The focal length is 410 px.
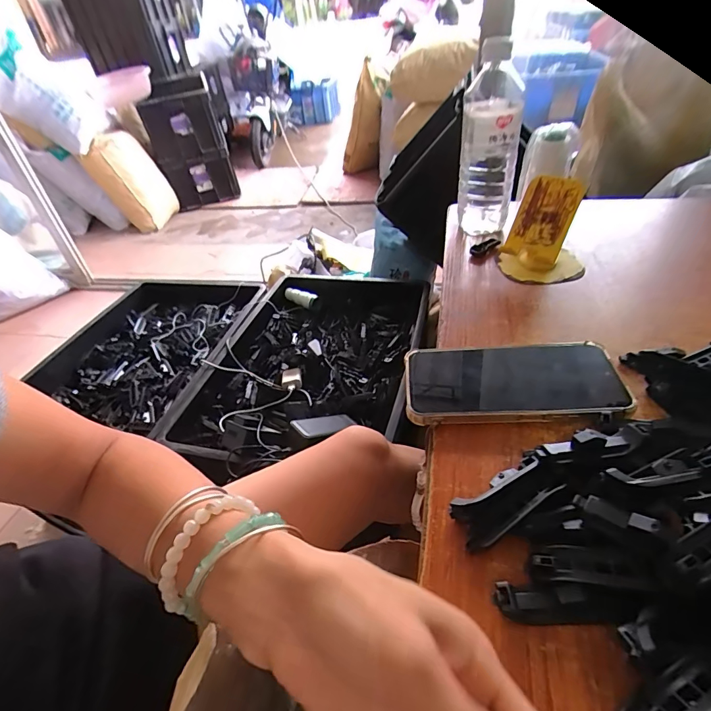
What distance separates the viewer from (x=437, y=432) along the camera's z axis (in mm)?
316

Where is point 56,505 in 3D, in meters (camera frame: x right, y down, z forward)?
(-0.195, 0.098, 0.268)

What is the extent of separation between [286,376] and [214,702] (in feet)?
2.096

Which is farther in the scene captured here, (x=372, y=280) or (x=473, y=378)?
(x=372, y=280)

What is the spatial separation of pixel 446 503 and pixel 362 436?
0.162 meters

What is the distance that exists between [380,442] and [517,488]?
0.618 feet

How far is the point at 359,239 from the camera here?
151.4cm

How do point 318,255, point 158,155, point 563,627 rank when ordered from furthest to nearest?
point 158,155, point 318,255, point 563,627

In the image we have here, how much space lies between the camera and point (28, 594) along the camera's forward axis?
28.7cm

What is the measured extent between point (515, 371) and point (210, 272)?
6.105ft

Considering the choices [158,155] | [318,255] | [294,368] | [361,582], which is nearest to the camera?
[361,582]

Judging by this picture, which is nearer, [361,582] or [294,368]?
[361,582]

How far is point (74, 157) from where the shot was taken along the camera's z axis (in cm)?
220.7

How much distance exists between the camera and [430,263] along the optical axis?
1.100 meters

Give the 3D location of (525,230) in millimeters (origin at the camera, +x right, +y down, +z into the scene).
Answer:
(191, -141, 461)

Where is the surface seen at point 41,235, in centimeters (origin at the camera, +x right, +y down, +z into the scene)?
(-154.7, -59.2, 202.4)

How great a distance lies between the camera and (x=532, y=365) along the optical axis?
34.6cm

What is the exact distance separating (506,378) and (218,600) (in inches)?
10.11

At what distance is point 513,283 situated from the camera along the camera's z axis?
0.464 meters

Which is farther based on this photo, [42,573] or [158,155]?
[158,155]

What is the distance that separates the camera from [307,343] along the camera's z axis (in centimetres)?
95.5

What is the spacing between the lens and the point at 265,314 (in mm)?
1036

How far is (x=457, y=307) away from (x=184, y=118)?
2.520 meters
